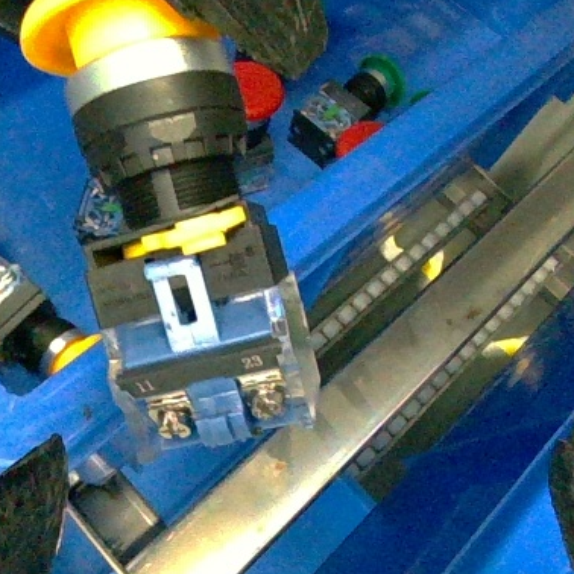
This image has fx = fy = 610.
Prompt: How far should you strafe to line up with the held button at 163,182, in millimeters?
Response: 23 mm left.

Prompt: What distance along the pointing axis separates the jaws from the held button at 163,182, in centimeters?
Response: 2.8 cm.

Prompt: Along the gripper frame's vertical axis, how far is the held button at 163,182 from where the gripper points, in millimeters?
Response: 39 mm up.

